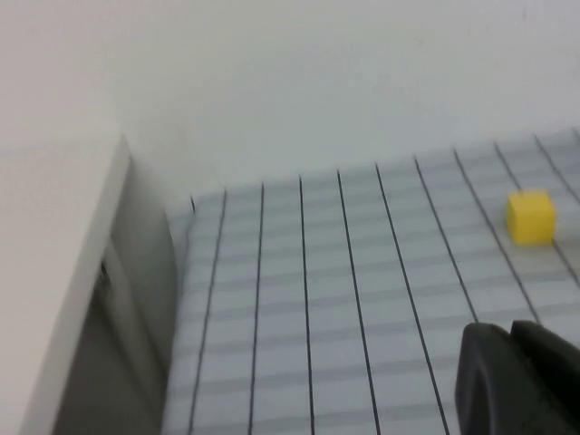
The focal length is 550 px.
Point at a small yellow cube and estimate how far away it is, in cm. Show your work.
Pixel: (530, 217)
Edge pixels: (505, 217), (555, 217)
Size in pixels = 555 - 505 = 50 px
True size ~ 5.5 cm
Distance = focal length * true size / size in pixels = 550 * 5.5 / 50 = 60.5 cm
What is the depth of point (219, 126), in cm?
69.7
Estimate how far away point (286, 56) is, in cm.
64.9
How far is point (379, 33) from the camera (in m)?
0.646
